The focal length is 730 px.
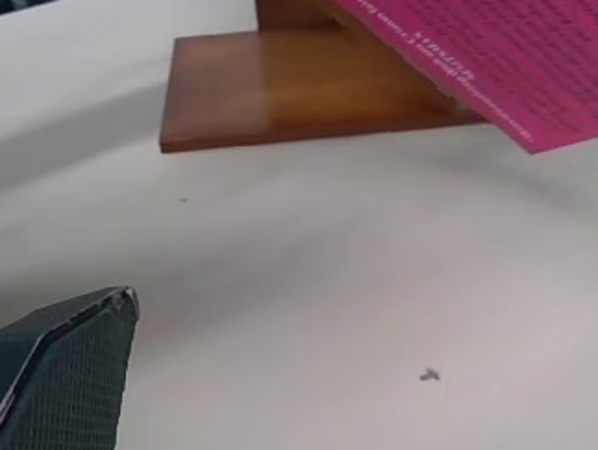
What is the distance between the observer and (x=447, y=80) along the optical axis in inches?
12.90

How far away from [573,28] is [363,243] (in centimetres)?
14.9

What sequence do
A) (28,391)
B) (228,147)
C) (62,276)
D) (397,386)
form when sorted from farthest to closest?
(228,147) → (62,276) → (397,386) → (28,391)

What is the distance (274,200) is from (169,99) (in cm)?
14.2

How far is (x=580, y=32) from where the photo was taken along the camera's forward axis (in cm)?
27.0

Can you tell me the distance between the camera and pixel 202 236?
0.39 m

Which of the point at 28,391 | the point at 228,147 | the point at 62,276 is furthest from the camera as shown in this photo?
the point at 228,147

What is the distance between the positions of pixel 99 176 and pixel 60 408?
38.8 centimetres

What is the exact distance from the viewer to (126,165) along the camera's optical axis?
1.491 ft

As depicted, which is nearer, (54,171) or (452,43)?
(452,43)

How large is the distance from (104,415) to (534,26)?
0.24 m

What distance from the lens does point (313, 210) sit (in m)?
0.40

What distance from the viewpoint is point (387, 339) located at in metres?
0.32

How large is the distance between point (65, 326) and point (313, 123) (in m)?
0.39

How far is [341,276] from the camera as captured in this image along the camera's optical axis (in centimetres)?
35.4

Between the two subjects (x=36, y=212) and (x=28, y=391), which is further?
(x=36, y=212)

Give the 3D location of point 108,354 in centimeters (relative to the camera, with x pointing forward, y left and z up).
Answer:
(9.1, 2.3, -1.6)

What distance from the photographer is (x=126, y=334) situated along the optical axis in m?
0.10

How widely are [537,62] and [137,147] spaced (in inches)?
10.52

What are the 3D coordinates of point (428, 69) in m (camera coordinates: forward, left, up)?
(0.328, -0.058, 0.070)

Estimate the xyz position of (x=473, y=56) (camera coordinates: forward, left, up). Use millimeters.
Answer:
(306, -73, 71)

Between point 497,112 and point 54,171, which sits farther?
point 54,171

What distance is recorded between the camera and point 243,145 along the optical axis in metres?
0.46
